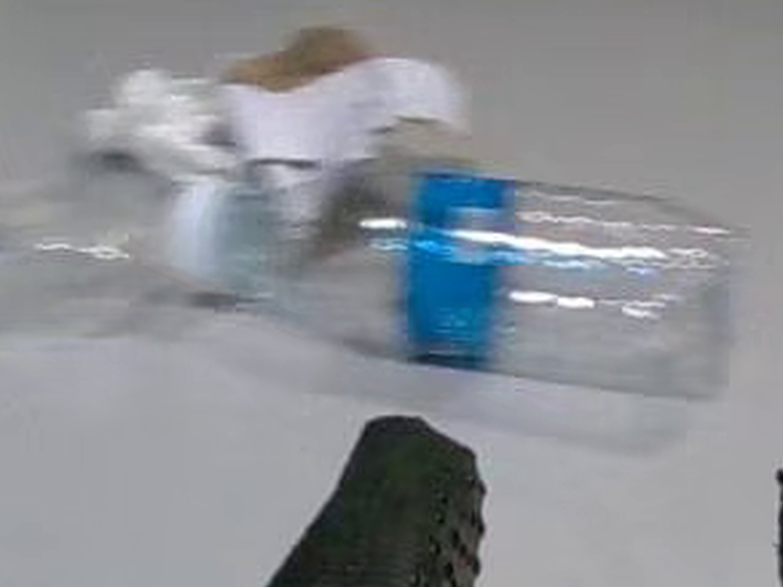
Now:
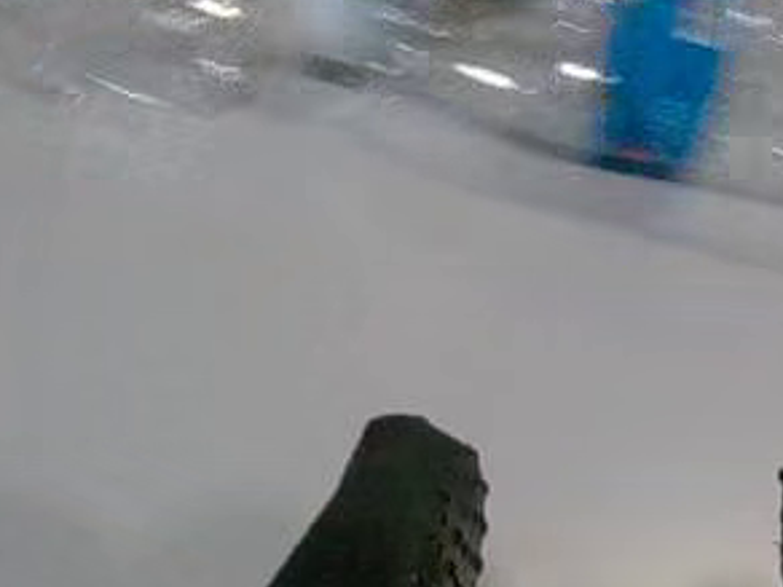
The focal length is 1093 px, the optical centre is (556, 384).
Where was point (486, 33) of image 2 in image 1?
[326, 263]
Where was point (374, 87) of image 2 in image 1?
[242, 310]
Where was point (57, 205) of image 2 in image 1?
out of view
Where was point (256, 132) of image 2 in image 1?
[139, 352]
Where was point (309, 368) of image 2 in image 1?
[132, 527]
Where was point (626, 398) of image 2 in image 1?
hidden
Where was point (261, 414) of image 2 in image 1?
[85, 561]
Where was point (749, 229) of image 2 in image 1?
[536, 405]
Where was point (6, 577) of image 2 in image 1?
out of view
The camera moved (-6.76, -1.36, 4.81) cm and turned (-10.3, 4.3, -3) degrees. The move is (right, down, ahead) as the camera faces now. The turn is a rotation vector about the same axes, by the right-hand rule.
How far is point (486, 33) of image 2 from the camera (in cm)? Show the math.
Same point in image 1: (326, 263)
Lens distortion: small
Without the rotation = (326, 263) rotated by (10.3, -4.3, 3) degrees = (240, 38)
Parallax in x = 240 - 486 = -246 px
Pixels from centre = 240 - 556 = -316 px
Depth = (focal length * move right - pixels from centre * move ahead) / parallax = (1093 * (-6.76) - (-316) * 4.81) / (-246) = (-7388.68 - (-1519.96)) / (-246) = -5868.72 / (-246) = 23.9 cm
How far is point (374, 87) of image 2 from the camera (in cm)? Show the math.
Same point in image 1: (242, 310)
Lens distortion: small
Without the rotation = (242, 310) rotated by (10.3, -4.3, 3) degrees = (150, 84)
Parallax in x = 150 - 374 = -224 px
Pixels from centre = 150 - 556 = -406 px
Depth = (focal length * move right - pixels from centre * move ahead) / parallax = (1093 * (-6.76) - (-406) * 4.81) / (-224) = (-7388.68 - (-1952.86)) / (-224) = -5435.82 / (-224) = 24.3 cm
